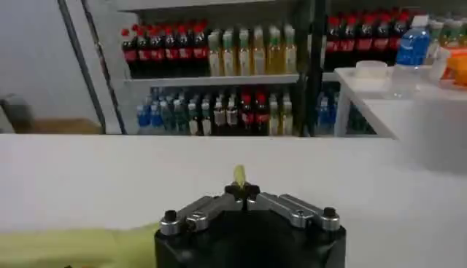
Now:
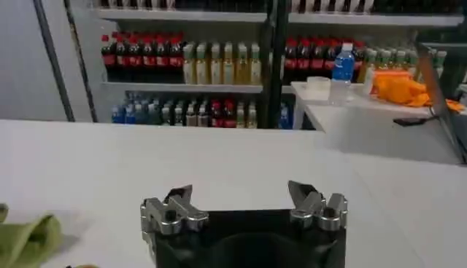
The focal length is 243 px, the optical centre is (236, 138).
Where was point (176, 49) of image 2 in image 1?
[201, 38]
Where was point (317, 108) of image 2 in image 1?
[378, 104]
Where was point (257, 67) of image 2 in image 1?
[292, 53]
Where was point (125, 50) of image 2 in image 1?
[147, 44]
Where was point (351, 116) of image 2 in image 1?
[425, 112]
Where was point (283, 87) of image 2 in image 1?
[324, 74]
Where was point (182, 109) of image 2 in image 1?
[209, 104]
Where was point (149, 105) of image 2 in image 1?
[174, 102]
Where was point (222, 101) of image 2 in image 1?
[252, 94]
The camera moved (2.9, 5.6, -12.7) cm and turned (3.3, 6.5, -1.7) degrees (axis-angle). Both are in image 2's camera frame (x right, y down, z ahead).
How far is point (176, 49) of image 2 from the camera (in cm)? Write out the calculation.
Match in image 1: (201, 38)
Lens distortion: small
Corrected for the turn = (201, 38) rotated by (-3.3, -6.5, 1.7) degrees = (176, 51)
Shift in y = 51 − 49 = 2 px, too small to triangulate
Depth ≈ 126.1 cm
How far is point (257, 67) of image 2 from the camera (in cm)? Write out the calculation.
Match in image 1: (292, 53)
Lens distortion: small
Corrected for the turn = (292, 53) rotated by (-3.3, -6.5, 1.7) degrees = (265, 71)
Shift in x = 265 − 257 = 8 px, too small to triangulate
Depth ≈ 127.7 cm
